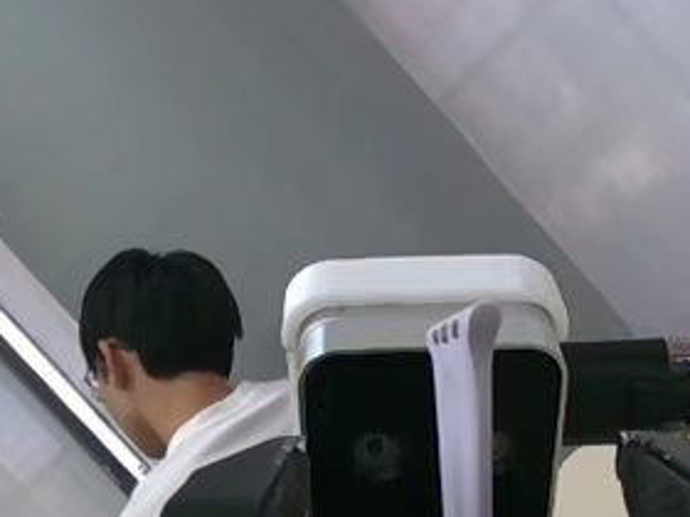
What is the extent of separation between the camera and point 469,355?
12.0cm

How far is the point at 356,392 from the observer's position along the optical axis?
149 millimetres

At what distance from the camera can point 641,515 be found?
0.094 metres

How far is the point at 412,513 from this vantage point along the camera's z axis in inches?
6.16

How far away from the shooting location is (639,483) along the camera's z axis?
0.094 metres

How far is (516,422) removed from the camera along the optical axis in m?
0.151

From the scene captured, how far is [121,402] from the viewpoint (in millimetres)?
1284

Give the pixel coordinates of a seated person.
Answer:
(171, 345)

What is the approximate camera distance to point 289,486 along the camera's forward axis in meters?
0.087
